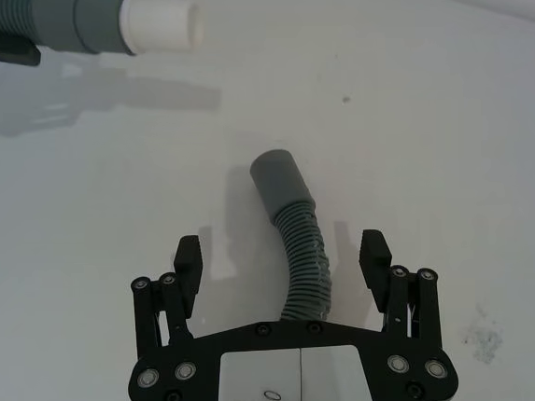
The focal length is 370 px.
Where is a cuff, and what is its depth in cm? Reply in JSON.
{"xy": [280, 176], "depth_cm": 19.1}
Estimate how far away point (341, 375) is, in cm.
10.0
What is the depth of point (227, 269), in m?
0.195
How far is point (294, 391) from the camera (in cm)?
9.6
